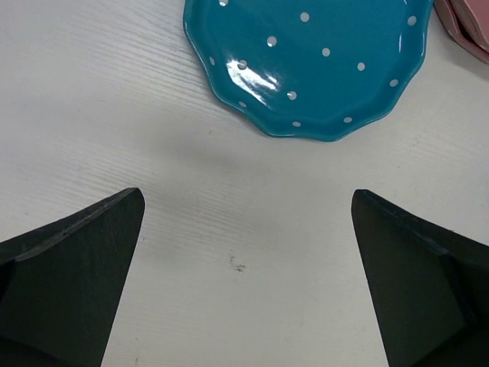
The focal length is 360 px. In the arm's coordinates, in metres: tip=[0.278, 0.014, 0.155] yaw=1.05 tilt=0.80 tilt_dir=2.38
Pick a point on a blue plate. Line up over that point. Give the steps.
Blue plate: at (305, 23)
Spot straight below the gripper: (213, 157)
Error right in the image ~ 0.073 m
Error up in the image ~ 0.105 m
Image right, in the arm's axes = (cos(yaw), sin(yaw)) = (cos(1.05), sin(1.05)) = (0.498, 0.867)
Image up, in the arm's axes = (-sin(yaw), cos(yaw)) = (-0.867, 0.498)
Move = error right * image right + error up * image up = 0.073 * (0.498, 0.867) + 0.105 * (-0.867, 0.498) = (-0.055, 0.116) m
Goal = tip + move = (0.278, 0.014) + (-0.055, 0.116) = (0.223, 0.130) m
Length of the move = sqrt((-0.055)**2 + 0.116**2) = 0.128 m
Lined up already (within 0.02 m)? 0.128 >= 0.02, so no
